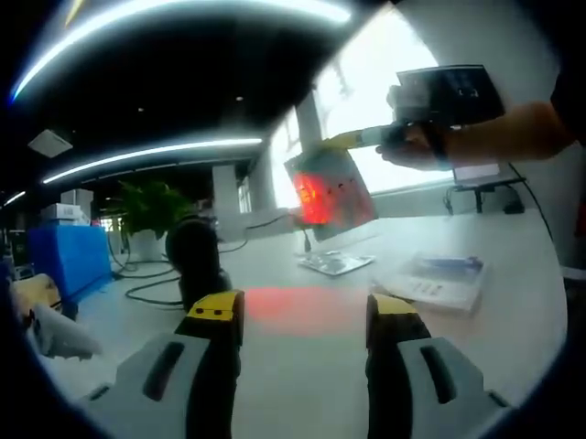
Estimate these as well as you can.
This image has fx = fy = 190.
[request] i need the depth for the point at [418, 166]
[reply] 11 inches
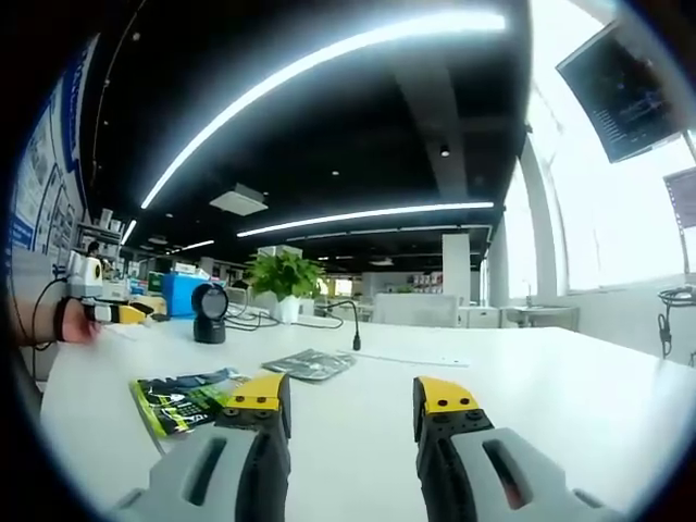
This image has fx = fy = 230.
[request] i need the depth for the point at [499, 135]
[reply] 83 inches
